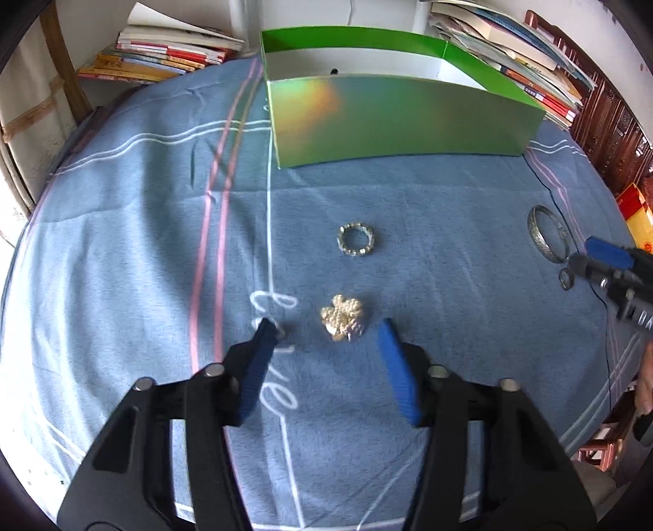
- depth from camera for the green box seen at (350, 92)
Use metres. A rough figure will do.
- 0.13m.
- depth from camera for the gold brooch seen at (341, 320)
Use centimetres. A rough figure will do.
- 13cm.
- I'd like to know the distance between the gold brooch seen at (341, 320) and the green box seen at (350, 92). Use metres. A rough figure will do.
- 0.13m.
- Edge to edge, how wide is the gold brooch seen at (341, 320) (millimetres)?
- 21mm.
